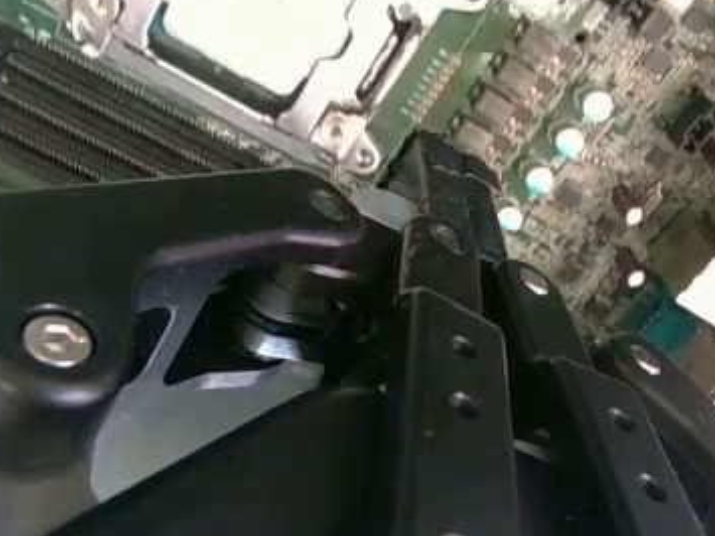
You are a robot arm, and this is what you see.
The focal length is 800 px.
Pixel <144, 105> lies at roughly 222 millimetres from the camera.
From the viewpoint of this photo, pixel <627, 83> is 216 millimetres away.
Pixel <675, 510> and pixel <627, 83> sit about 161 millimetres from each other.
Pixel <675, 510> has a depth from the camera of 81 millimetres.
In the comparison between pixel <554, 37> and pixel <486, 506>, the closer to the camera is pixel <486, 506>.
From where the picture was taken, pixel <204, 136> is about 227 millimetres away.
Seen from the camera, pixel <381, 131> lies at a depth of 227 millimetres.
